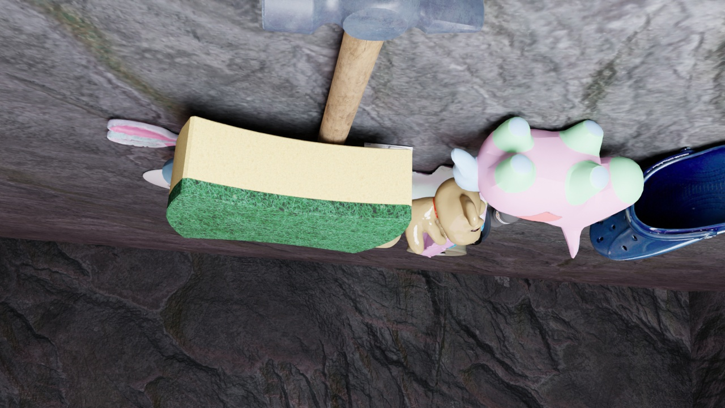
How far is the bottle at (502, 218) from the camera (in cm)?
91.3
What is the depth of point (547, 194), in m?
0.501
